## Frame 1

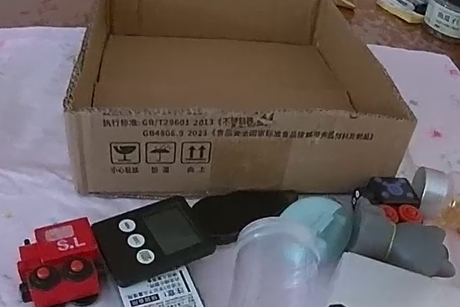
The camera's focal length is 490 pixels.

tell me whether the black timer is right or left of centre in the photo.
Left
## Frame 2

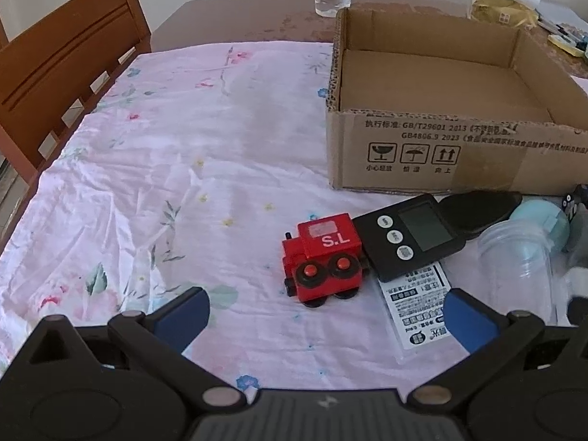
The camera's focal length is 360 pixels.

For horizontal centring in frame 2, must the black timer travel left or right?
Left
